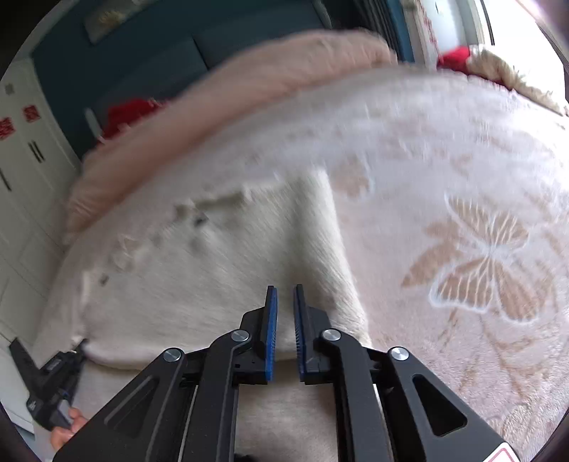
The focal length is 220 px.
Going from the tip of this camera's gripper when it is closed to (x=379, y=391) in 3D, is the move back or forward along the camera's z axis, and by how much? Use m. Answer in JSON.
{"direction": "back", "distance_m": 0.068}

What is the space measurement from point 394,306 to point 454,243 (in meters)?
0.081

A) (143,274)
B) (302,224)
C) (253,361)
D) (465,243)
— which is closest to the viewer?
(253,361)

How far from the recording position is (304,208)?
0.752ft

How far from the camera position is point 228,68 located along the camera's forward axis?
770 millimetres

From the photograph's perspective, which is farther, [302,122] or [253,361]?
[302,122]

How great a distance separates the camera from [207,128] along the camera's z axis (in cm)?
61.1

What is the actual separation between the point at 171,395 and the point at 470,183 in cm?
30.1

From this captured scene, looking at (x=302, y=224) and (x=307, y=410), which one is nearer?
(x=307, y=410)

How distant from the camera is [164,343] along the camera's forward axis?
175 mm

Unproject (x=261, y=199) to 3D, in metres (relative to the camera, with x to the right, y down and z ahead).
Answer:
(-0.029, -0.046, 0.266)

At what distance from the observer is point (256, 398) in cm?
12.8

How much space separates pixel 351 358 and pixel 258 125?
57.6 cm

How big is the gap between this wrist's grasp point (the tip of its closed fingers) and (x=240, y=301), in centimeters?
7.4

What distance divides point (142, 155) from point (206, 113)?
25.0 cm

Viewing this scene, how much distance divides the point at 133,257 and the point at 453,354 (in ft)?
1.395

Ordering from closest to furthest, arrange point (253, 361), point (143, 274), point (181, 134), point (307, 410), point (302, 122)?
point (253, 361)
point (307, 410)
point (143, 274)
point (302, 122)
point (181, 134)

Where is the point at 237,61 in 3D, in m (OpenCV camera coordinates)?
(-0.223, -0.824, 0.769)

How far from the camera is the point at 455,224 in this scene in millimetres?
159

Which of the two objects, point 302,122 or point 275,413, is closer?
point 275,413

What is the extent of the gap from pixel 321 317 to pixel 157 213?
399 mm

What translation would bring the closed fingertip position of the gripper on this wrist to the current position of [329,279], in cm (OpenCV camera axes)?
(3.3, -0.4, 3.5)

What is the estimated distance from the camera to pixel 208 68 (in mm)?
1021

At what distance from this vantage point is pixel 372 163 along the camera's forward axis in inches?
10.08

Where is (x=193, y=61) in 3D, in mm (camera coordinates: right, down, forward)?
(-578, -1107, 961)

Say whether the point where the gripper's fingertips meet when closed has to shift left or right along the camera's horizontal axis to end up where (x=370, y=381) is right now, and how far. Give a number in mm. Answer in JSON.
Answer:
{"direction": "right", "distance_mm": 25}

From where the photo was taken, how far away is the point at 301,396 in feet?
0.402
